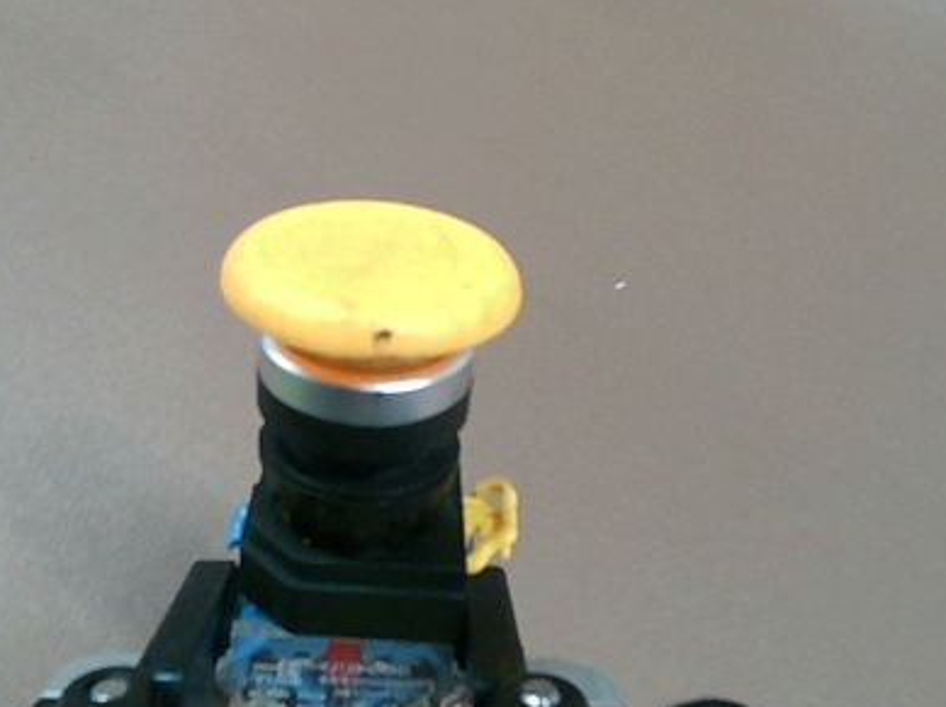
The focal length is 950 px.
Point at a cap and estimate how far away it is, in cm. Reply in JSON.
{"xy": [370, 280], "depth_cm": 11.3}
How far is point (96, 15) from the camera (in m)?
0.368
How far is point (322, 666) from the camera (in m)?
0.133
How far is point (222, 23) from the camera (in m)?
0.366
